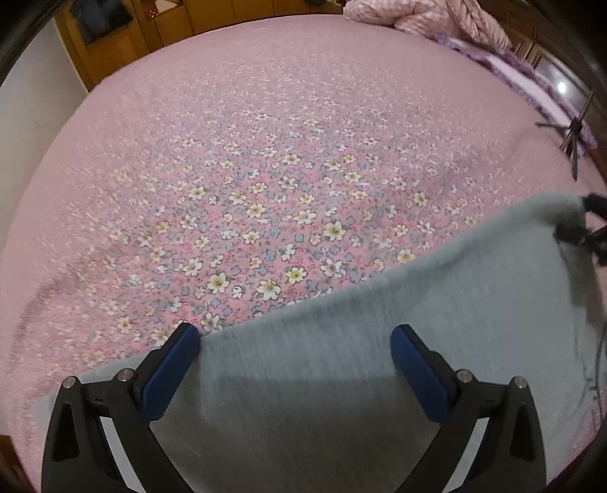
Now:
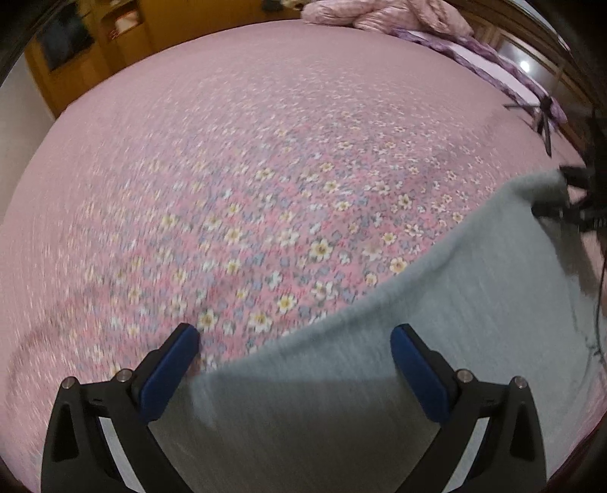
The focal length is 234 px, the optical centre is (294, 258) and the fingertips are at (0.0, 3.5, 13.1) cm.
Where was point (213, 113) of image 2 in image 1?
[248, 99]
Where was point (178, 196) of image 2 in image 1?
[208, 171]
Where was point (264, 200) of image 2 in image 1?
[288, 182]
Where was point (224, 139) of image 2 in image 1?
[256, 124]
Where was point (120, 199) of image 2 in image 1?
[152, 170]
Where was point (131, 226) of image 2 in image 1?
[161, 195]
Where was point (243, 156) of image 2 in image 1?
[273, 141]
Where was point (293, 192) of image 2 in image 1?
[315, 178]
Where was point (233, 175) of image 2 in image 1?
[261, 157]
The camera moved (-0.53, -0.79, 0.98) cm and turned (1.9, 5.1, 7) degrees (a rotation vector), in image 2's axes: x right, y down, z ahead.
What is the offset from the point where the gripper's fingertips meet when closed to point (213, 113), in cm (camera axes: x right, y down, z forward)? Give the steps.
In image 1: (248, 99)
Lens distortion: too large to triangulate
Depth ~ 20.6 cm
Right of the camera ~ -8.8 cm
Down from the camera ~ -15.6 cm
Offset = (right, down, depth) - fingertips = (-8.8, -15.6, 20.6) - (0.0, 3.5, 13.1) = (-8.8, -19.1, 7.5) cm
Is that point where the fingertips would close? no
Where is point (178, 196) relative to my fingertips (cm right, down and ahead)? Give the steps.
In image 1: (208, 171)
Lens distortion: too large to triangulate
Depth ~ 15.1 cm
Right of the camera ~ -8.4 cm
Down from the camera ~ -4.5 cm
Offset = (right, down, depth) - fingertips = (-8.4, -4.5, 15.1) - (0.0, 3.5, 13.1) = (-8.4, -8.0, 2.0) cm
Is that point where the fingertips would close? no
